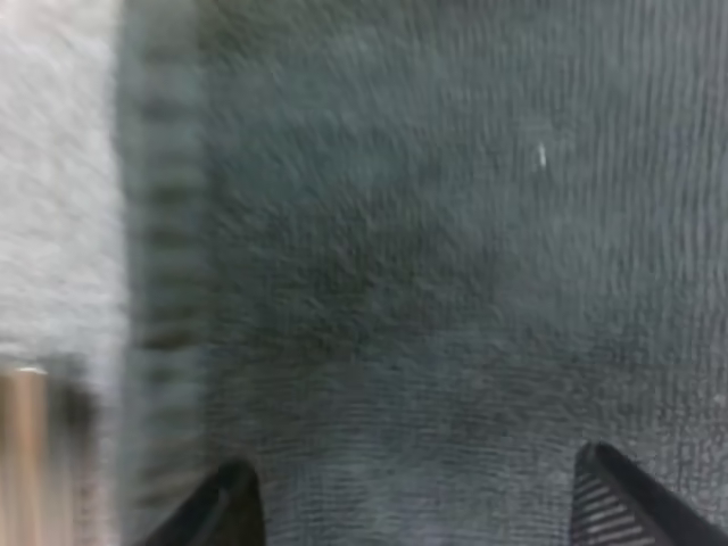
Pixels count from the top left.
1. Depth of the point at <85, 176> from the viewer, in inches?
Close to 5.7in.
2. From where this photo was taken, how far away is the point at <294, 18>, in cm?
Around 13.7cm.
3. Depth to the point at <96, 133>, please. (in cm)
I'd say 14.2cm.
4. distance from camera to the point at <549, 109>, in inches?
It's roughly 5.8in from the lens.
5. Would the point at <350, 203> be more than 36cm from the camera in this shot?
No.
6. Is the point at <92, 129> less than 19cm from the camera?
Yes.
